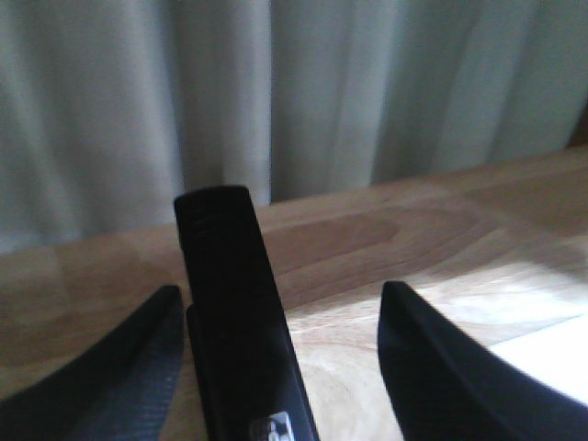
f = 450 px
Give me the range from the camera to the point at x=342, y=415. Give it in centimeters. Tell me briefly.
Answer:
Around 21.2 cm.
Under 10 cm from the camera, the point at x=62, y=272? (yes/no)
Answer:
No.
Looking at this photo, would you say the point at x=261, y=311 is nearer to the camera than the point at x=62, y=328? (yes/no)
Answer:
Yes.
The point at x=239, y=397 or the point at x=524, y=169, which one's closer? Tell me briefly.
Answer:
Closer: the point at x=239, y=397
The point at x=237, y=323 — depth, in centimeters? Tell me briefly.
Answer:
Maybe 17.0 cm.
